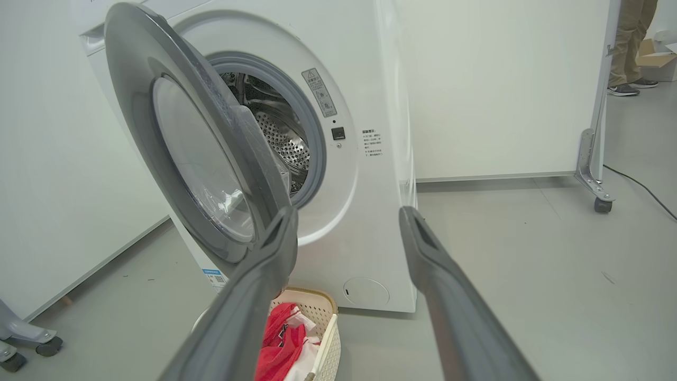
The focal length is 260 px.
Distance of the spot at (231, 105) from the lens?
Options: 9.8 inches | 4.9 inches
9.8 inches
Quick one: depth of the spot at (73, 116)?
Options: 22.9 inches | 40.7 inches
40.7 inches
Tell me if the spot at (265, 359) is beyond 45 inches from the camera.
Options: Yes | No
No
Guess how far the spot at (536, 259) is from the lens.
Options: 27.9 inches | 13.3 inches
27.9 inches
what is distance of the spot at (145, 268) to the camera
Options: 195.2 inches | 44.8 inches | 93.6 inches | 21.5 inches
44.8 inches
Distance of the spot at (559, 36) from the lens?
Options: 17.9 inches | 10.5 inches | 30.5 inches | 6.1 inches
30.5 inches
Please verify whether the lens is less than 60 inches from the spot at (304, 276).
Options: No | Yes
Yes
